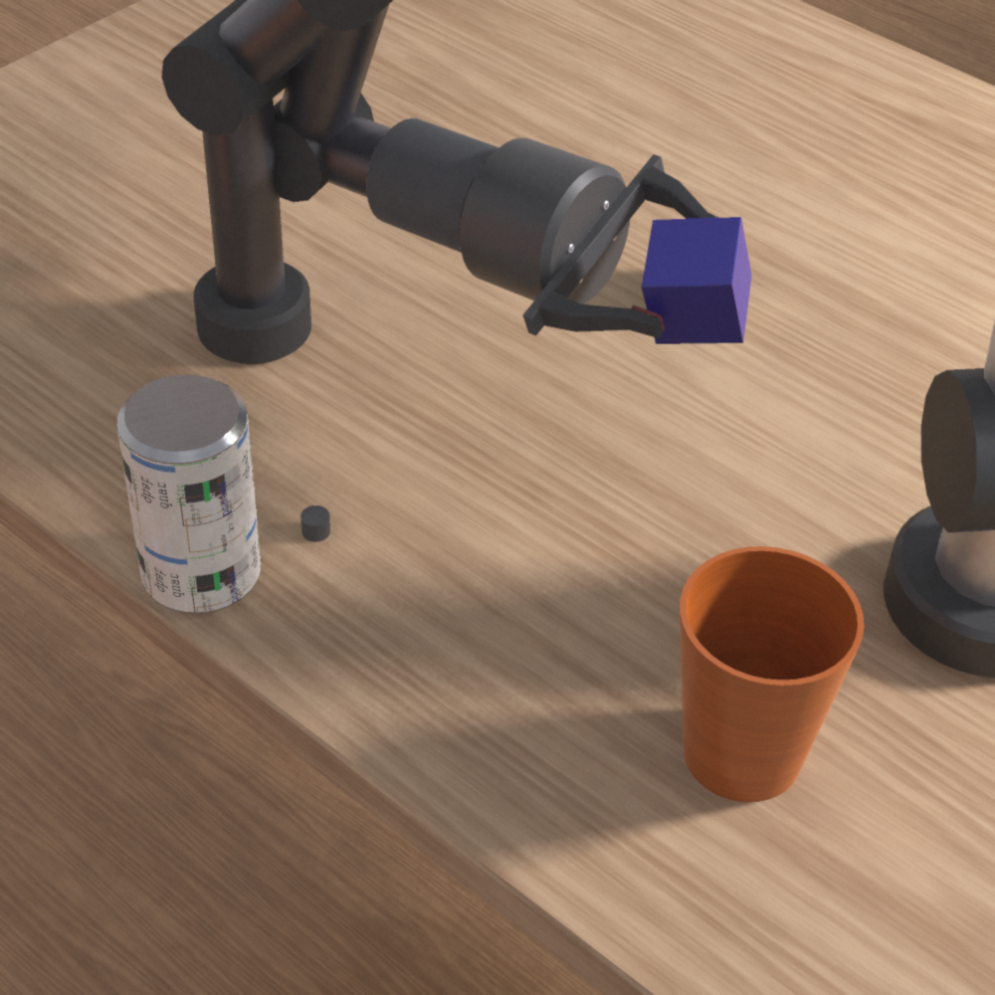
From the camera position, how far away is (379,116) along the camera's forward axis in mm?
1343

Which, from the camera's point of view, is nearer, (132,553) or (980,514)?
(980,514)

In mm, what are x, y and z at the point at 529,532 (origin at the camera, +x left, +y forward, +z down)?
(-19, 1050, 20)

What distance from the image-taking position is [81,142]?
1308 mm

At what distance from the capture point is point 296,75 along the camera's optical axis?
3.345 ft

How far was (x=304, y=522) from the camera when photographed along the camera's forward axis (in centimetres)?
103.2

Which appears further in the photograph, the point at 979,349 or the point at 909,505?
the point at 979,349

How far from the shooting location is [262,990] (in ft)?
5.815

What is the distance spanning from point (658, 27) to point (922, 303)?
371 mm

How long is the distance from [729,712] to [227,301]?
443 millimetres

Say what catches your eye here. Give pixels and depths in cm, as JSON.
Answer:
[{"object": "cap", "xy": [315, 523], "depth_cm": 103.1}, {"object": "cup", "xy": [764, 638], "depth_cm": 92.9}]

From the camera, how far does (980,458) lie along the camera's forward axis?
2.919 ft

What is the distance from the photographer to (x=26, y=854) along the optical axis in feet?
6.143

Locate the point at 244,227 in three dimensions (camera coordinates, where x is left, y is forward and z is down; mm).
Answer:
(150, 1084, -160)

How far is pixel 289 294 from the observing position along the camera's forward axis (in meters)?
1.140

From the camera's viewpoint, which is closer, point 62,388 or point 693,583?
point 693,583

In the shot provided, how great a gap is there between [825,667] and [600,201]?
278mm

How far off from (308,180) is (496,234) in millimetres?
153
